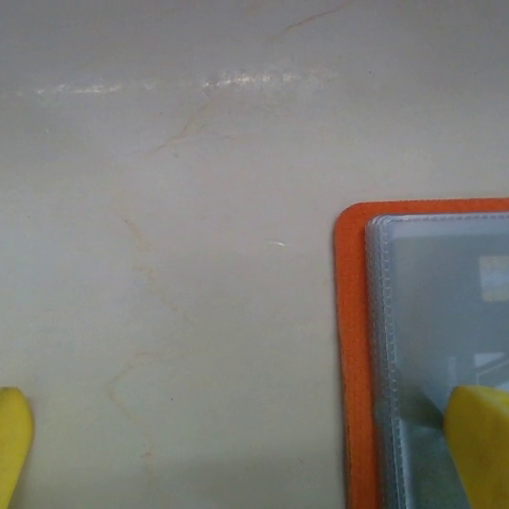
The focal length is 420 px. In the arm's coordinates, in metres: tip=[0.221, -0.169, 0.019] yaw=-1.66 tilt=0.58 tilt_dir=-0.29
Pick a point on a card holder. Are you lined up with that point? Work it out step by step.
Card holder: at (352, 350)
Spot straight below the gripper: (232, 403)
Gap right in the image ≈ 0.030 m
Gap up in the image ≈ 0.012 m
Image right, in the arm's axes = (cos(yaw), sin(yaw)) = (cos(-1.66), sin(-1.66)) = (-0.089, -0.996)
Image up, in the arm's axes = (-sin(yaw), cos(yaw)) = (0.996, -0.089)
Move = gap right × image right + gap up × image up = 0.030 × (-0.089, -0.996) + 0.012 × (0.996, -0.089) = (0.009, -0.031) m
Goal = tip + move = (0.221, -0.169) + (0.009, -0.031) = (0.230, -0.200) m
Distance to move = √(0.009² + (-0.031)²) = 0.032 m
Lined up (within 0.02 m)? 0.032 ≥ 0.02, so no
